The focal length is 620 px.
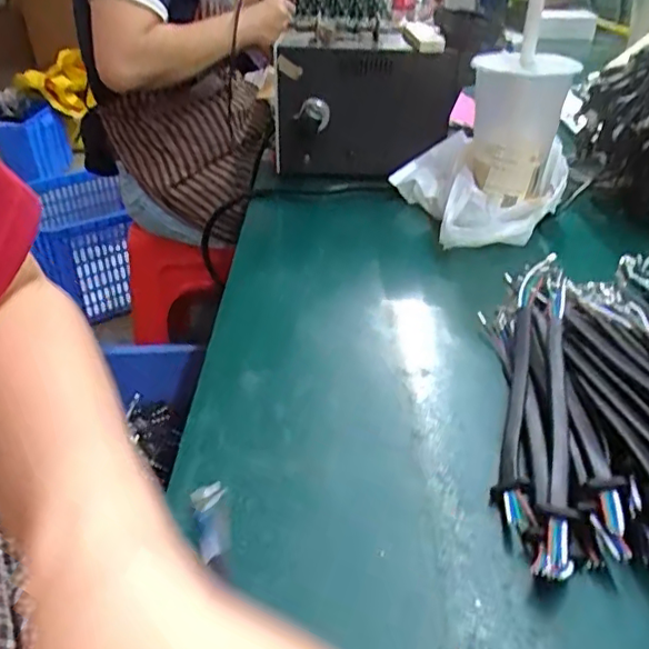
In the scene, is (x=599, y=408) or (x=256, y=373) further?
(x=256, y=373)

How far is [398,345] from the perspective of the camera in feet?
1.404

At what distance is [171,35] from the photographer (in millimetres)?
866

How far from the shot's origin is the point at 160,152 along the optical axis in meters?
1.034

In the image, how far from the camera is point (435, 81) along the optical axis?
58.4 cm

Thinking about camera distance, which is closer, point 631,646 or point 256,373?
point 631,646

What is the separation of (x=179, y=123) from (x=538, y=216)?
2.217 feet

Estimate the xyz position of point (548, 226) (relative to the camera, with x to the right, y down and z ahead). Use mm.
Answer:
(214, -94, 590)

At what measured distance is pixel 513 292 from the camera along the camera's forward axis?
44.6cm

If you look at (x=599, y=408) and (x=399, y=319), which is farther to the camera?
(x=399, y=319)

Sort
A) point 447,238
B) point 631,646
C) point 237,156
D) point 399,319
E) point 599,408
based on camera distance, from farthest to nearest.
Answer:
point 237,156
point 447,238
point 399,319
point 599,408
point 631,646

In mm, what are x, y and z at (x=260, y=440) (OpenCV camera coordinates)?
(-36, 66, 350)

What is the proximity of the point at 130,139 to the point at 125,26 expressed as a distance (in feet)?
0.750

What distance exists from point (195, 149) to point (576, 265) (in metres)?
0.687

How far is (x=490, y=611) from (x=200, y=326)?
1.319 metres

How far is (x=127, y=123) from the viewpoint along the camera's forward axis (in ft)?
3.385

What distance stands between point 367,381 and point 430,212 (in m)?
0.265

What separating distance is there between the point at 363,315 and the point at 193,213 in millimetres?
688

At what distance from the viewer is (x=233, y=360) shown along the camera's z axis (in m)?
0.401

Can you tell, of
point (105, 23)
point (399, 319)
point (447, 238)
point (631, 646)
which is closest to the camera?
point (631, 646)

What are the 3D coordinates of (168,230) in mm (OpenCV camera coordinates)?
(-281, -169, 1113)

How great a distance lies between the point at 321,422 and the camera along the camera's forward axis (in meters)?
0.365

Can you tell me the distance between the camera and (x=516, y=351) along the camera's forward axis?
0.397 m
